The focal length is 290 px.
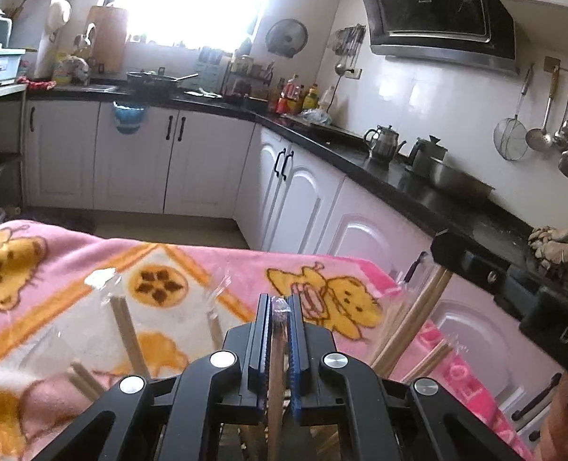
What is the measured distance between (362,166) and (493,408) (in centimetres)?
66.0

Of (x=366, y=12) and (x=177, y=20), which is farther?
(x=177, y=20)

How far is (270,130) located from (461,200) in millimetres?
898

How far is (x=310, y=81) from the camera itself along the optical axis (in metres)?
1.962

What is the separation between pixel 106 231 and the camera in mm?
1319

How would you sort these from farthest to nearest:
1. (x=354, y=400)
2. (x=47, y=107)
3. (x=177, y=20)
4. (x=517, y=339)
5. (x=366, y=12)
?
1. (x=177, y=20)
2. (x=366, y=12)
3. (x=47, y=107)
4. (x=517, y=339)
5. (x=354, y=400)

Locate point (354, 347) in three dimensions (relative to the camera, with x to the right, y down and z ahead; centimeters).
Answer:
(10.4, 17.1, 39.3)

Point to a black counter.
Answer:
(397, 175)

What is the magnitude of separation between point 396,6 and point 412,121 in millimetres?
613

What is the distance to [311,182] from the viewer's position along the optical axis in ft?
3.319

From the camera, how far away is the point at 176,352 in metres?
0.300

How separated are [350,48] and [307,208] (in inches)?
52.23

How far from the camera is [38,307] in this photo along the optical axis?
0.264 metres

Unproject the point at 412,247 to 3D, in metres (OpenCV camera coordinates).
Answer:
(0.290, 0.038, 0.610)

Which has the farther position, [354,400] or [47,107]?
[47,107]

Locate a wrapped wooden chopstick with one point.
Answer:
[274,411]

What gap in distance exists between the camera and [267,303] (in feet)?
0.363

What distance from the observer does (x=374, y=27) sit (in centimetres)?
126.1

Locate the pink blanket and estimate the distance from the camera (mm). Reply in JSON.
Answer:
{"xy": [43, 293], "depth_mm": 287}

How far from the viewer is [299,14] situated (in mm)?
1677
